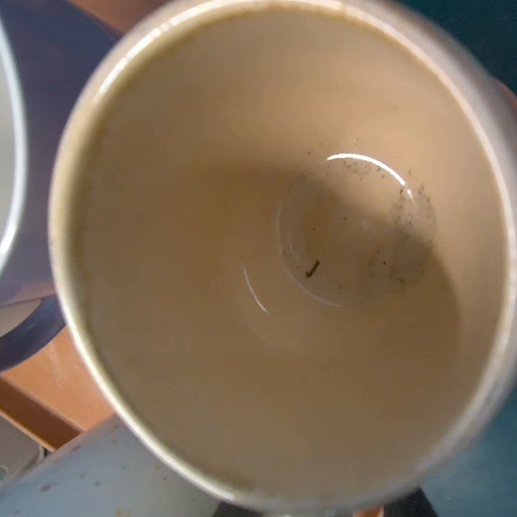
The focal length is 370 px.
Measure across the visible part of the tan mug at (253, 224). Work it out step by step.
Real span ≈ 8.9 cm
Opposite edges: (89, 83), (486, 423)
Apparent span = √((486 − 89)² + (423 − 83)²) = 523 px
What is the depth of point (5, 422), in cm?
21.5
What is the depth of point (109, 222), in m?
0.08
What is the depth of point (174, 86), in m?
0.07
